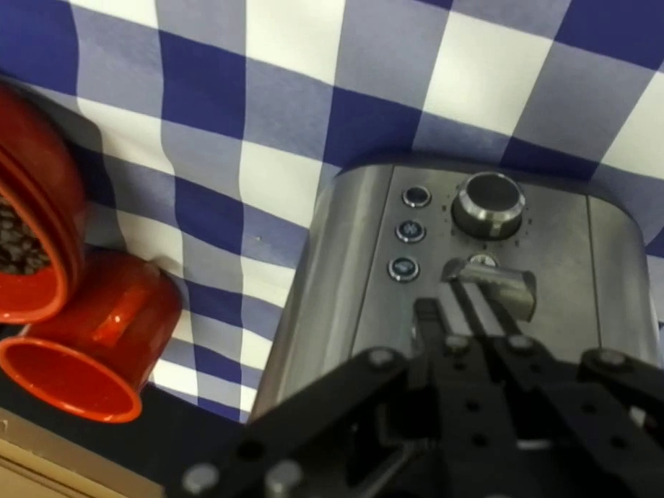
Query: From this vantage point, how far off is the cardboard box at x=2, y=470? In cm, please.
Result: 76.3 centimeters.
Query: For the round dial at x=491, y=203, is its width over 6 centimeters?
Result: No.
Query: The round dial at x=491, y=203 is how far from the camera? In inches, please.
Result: 8.2 inches.
